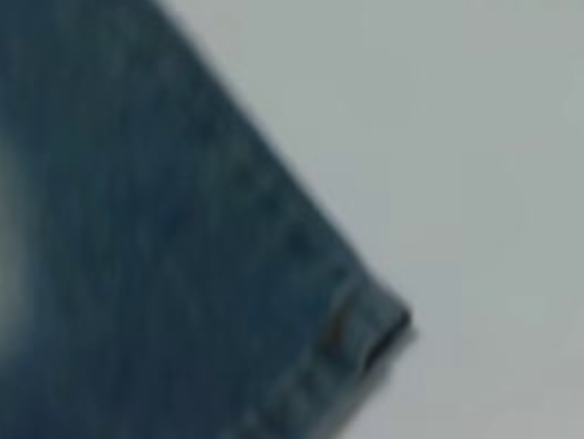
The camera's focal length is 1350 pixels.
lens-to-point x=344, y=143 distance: 16.3 inches
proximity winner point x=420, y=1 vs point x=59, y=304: point x=59, y=304
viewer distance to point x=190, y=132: 15.9 inches
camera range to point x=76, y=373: 14.6 inches
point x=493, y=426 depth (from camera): 15.4 inches
